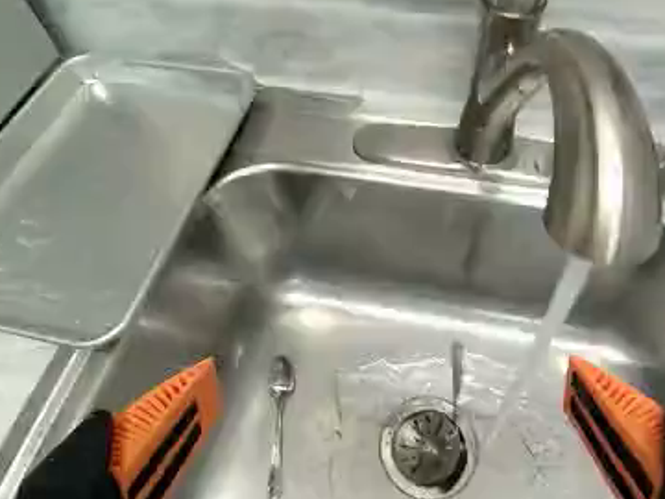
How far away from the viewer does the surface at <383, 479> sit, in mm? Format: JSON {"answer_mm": 487}
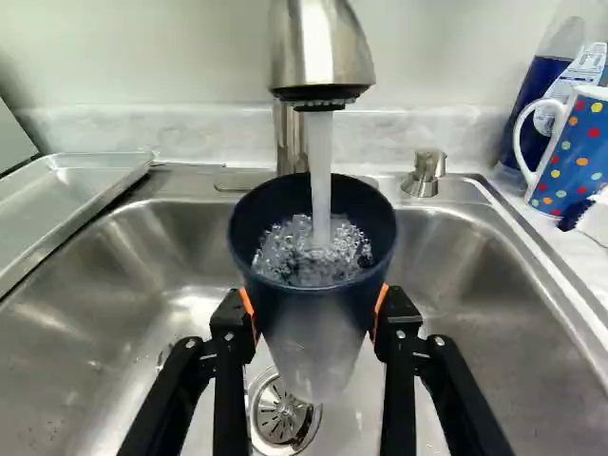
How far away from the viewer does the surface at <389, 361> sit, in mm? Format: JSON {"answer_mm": 108}
